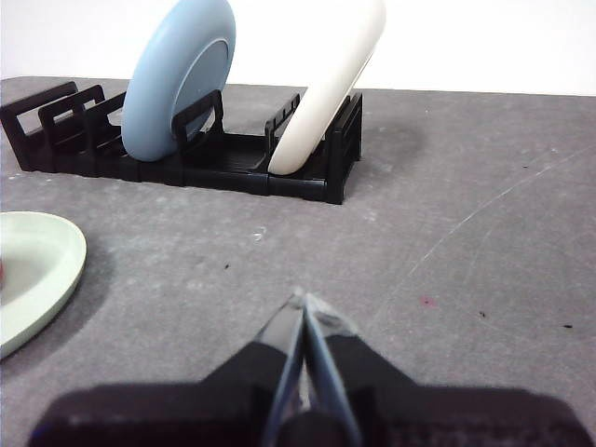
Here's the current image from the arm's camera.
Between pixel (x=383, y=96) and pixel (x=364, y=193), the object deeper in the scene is pixel (x=383, y=96).
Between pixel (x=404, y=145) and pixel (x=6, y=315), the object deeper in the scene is pixel (x=404, y=145).
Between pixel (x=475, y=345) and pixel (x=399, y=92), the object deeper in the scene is pixel (x=399, y=92).
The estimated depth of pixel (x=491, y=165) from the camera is 48 centimeters.
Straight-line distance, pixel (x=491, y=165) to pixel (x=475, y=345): 27 centimeters.
